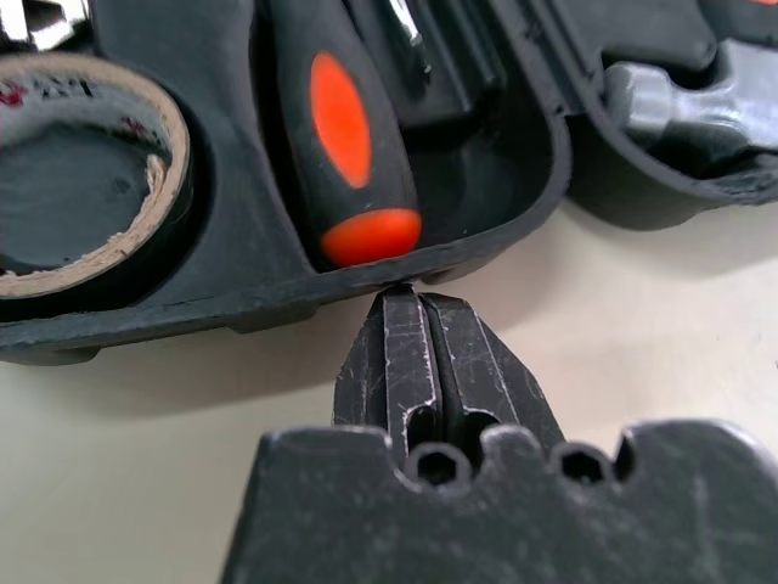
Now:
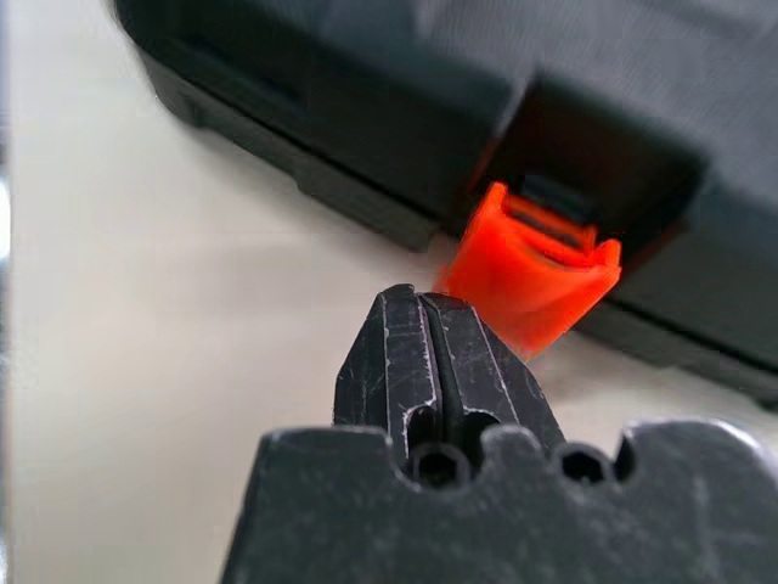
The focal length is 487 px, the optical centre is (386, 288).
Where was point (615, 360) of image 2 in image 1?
hidden
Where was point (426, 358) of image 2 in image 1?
on the gripper
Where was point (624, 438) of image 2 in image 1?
on the gripper
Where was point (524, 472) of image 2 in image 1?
on the gripper
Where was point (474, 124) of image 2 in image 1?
moved
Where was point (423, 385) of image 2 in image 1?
on the gripper
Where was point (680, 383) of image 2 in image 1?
hidden
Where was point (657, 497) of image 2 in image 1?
on the gripper
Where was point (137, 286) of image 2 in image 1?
out of view
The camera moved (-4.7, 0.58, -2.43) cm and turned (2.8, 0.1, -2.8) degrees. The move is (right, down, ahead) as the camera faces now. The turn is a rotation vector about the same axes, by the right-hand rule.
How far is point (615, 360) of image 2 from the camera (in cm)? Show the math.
Same point in image 1: hidden, so can't triangulate
Depth by eye ≈ 13.1 cm
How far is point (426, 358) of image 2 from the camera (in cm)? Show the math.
Same point in image 1: it moves with the camera, so can't triangulate
Depth by eye ≈ 6.9 cm
